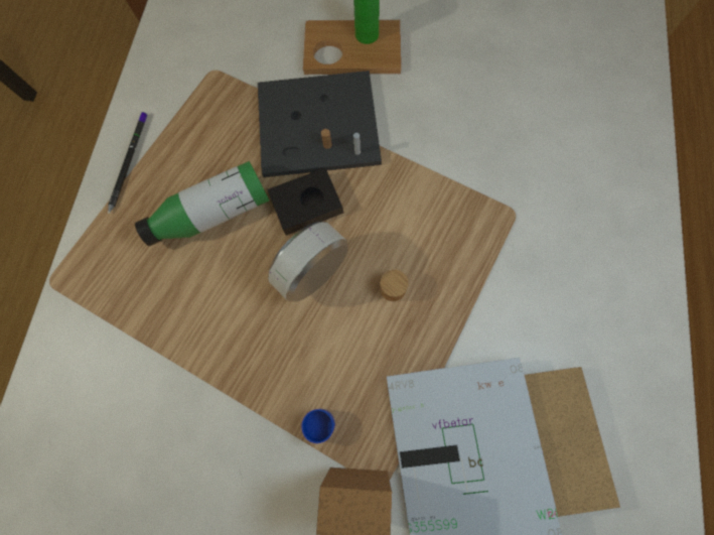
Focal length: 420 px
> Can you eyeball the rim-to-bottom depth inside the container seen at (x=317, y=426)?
about 20 millimetres
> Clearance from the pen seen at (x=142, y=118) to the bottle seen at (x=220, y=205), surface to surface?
about 56 millimetres
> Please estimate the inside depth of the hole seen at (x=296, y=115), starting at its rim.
about 8 millimetres
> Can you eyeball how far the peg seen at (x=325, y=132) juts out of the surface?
about 25 millimetres
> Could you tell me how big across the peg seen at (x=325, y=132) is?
about 10 millimetres
